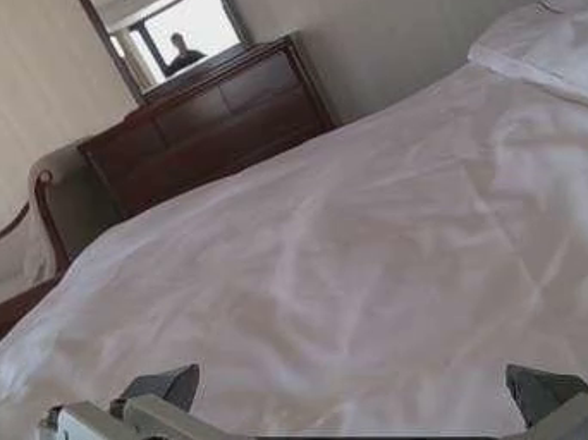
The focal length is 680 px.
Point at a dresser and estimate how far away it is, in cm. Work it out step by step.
Location: (251, 107)
Endpoints: (96, 172), (312, 77)
Apparent size = sqrt((312 - 96)^2 + (172 - 77)^2) = 236 px
True size: about 115.4 cm
Depth = focal length * true size / apparent size = 680 * 115.4 / 236 = 332.5 cm
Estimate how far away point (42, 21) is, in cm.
354.1
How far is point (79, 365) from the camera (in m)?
0.86
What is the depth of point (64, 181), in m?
3.15
